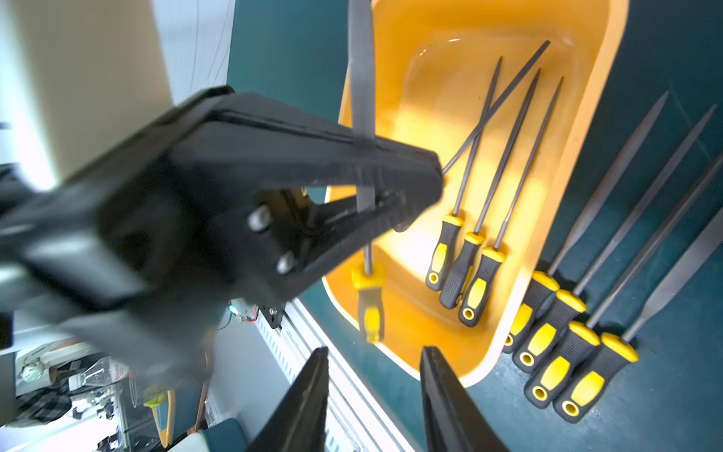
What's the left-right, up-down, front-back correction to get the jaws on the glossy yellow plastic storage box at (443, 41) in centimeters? Right 6.9 centimeters, then up 12.2 centimeters, then forward 20.1 centimeters
